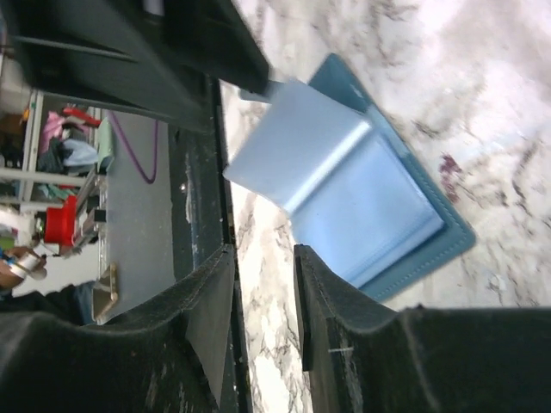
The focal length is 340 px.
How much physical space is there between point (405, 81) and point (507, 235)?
0.102 metres

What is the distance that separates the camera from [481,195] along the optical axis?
15.9 cm

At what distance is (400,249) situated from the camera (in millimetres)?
182

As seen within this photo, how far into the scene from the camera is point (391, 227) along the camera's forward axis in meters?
0.188

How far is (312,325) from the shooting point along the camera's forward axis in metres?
0.081

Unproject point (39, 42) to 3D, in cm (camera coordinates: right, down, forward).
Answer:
(-9.8, -6.8, 13.6)

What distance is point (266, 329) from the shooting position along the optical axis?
0.281m

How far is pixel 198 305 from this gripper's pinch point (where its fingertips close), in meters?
0.065

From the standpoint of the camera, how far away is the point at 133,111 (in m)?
0.148

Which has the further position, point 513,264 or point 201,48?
point 201,48

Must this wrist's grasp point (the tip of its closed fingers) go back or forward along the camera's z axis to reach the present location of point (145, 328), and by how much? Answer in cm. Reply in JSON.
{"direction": "back", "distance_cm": 8.7}

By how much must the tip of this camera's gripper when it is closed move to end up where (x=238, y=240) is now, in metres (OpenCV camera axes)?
(-0.033, 0.011, 0.177)

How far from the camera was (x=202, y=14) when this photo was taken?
17.3cm

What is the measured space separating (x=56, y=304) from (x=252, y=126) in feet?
3.251

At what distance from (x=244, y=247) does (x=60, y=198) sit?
2.136m

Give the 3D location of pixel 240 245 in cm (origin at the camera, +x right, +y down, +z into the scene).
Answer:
(-3.6, 3.5, 32.3)

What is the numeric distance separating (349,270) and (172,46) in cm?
16.8

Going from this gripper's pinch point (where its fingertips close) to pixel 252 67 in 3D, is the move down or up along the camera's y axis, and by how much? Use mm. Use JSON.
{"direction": "up", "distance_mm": 93}

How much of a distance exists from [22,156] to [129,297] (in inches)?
72.66

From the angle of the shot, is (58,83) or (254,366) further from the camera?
(254,366)

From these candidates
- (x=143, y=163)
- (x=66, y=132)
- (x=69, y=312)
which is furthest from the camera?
(x=66, y=132)

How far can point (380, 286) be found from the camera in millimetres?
196

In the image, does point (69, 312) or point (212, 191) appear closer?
point (212, 191)

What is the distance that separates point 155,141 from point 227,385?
1.243ft

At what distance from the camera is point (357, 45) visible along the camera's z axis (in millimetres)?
227

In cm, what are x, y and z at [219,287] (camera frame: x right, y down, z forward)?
(-2.0, 2.6, 11.3)

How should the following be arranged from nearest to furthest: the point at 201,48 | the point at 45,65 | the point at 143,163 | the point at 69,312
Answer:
the point at 45,65 < the point at 201,48 < the point at 143,163 < the point at 69,312
